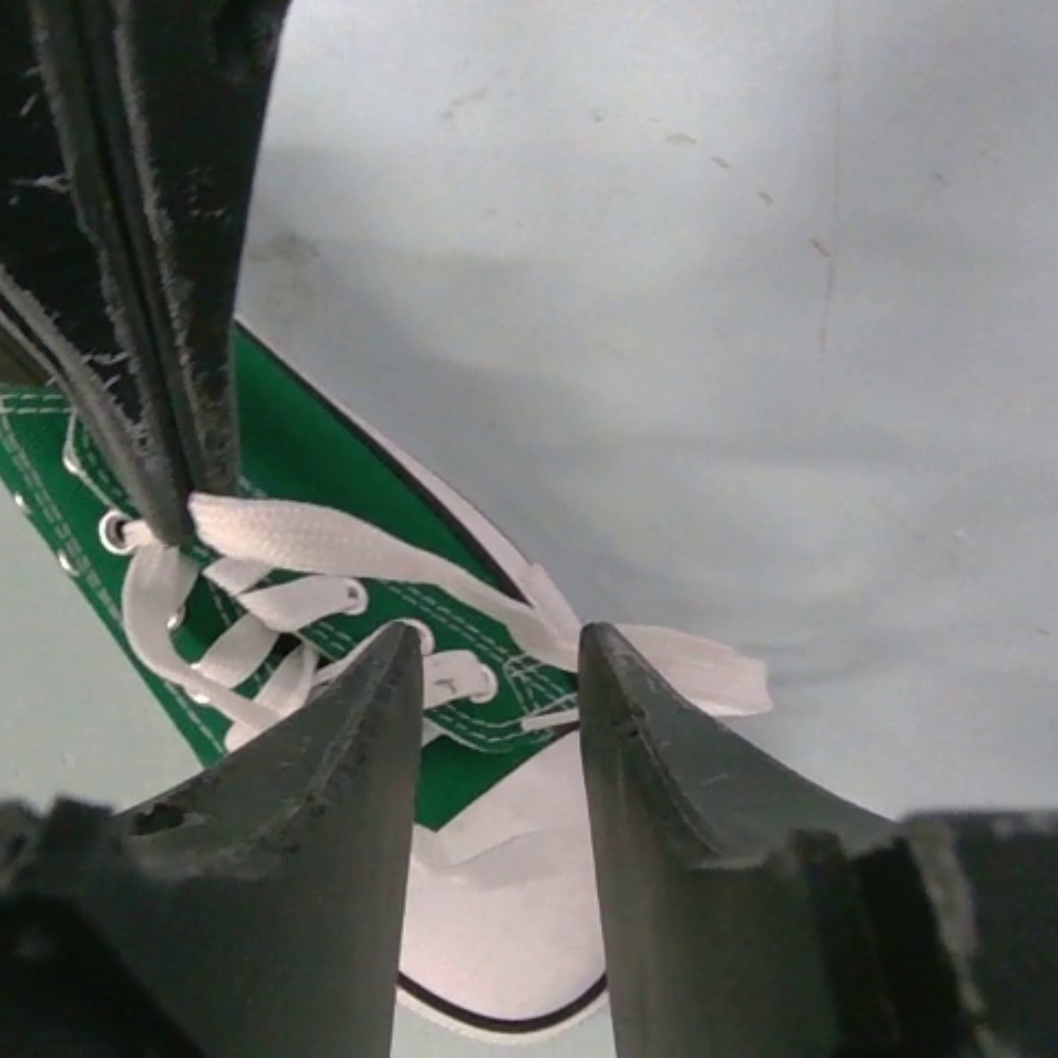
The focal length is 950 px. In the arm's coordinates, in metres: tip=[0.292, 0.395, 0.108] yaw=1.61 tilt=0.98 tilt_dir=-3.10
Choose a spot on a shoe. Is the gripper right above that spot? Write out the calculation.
Shoe: at (344, 549)
Where the gripper would land: (502, 637)
Offset right in the picture ≈ -0.021 m
Offset up in the picture ≈ 0.015 m
Picture right, in the arm's axes = (cos(yaw), sin(yaw)) = (cos(1.61), sin(1.61)) = (-0.039, 0.999)
Picture up, in the arm's axes = (-sin(yaw), cos(yaw)) = (-0.999, -0.039)
Move = offset right × picture right + offset up × picture up = -0.021 × (-0.039, 0.999) + 0.015 × (-0.999, -0.039) = (-0.014, -0.022) m
Goal = tip + move = (0.292, 0.395) + (-0.014, -0.022) = (0.278, 0.373) m
Length of the move = √((-0.014)² + (-0.022)²) = 0.026 m
Lined up (within 0.02 m)? 0.026 ≥ 0.02, so no
